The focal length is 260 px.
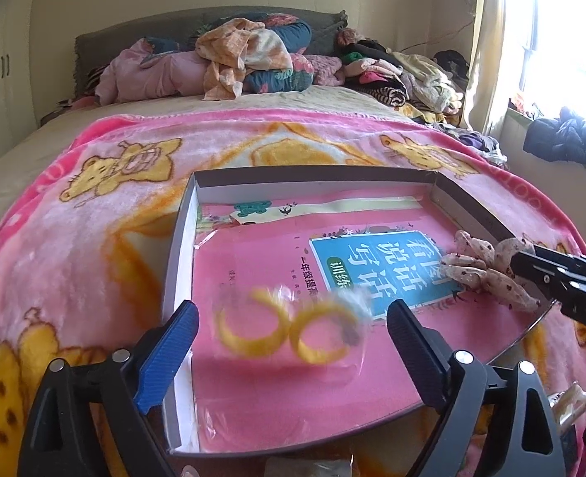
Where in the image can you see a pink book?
[274,271]

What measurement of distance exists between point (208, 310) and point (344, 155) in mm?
328

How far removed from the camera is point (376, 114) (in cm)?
77.1

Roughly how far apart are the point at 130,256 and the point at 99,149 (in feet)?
1.18

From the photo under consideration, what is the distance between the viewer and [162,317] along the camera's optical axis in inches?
4.18

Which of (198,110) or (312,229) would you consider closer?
(312,229)

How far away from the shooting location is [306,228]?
226 millimetres

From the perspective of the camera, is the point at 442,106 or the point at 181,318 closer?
the point at 181,318

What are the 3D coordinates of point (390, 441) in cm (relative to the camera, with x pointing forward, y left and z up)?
(9.5, -5.1, -10.7)

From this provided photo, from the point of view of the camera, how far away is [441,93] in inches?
49.04

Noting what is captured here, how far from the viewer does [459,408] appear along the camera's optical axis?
4.4 cm

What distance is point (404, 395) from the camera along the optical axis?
116 mm

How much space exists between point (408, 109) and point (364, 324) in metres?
1.62

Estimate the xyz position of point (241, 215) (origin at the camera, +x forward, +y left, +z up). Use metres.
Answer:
(0.236, 0.049, 0.022)

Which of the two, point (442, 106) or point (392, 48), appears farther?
point (392, 48)

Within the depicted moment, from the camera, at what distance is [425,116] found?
1.36 metres

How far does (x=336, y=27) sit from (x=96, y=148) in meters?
1.92

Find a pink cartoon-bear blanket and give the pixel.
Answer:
[84,229]

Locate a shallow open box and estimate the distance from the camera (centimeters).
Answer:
[181,237], 16.2 centimeters

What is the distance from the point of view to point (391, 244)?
215 mm

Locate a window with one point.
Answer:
[572,47]
